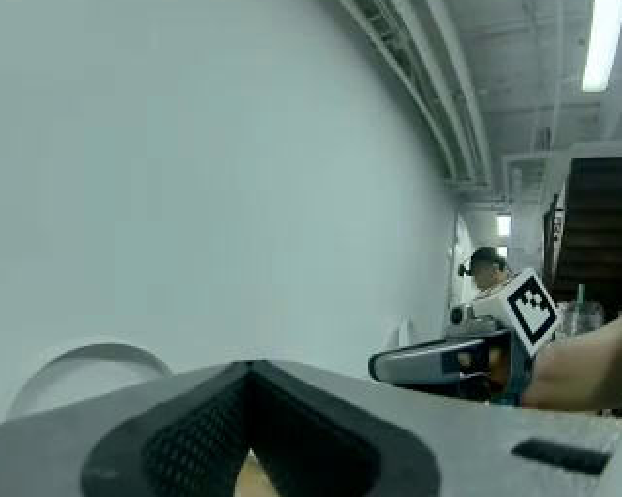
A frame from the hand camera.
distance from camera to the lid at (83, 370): 0.366 m.
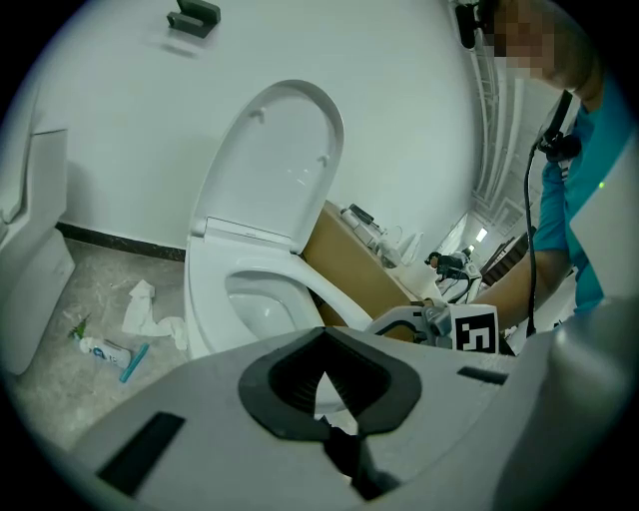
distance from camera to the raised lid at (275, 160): 0.408 m.
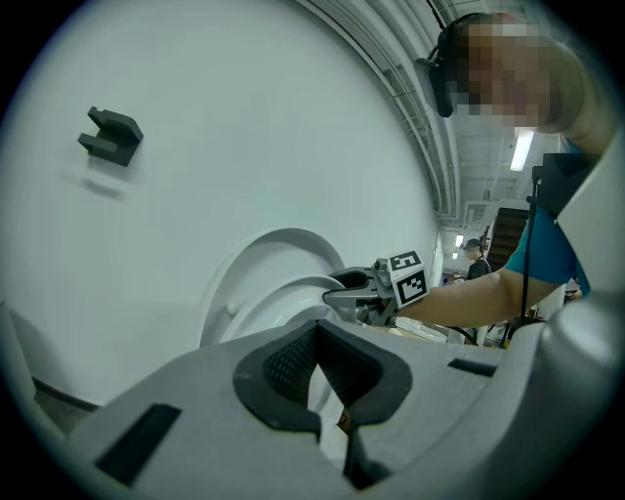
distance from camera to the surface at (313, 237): 0.323 m.
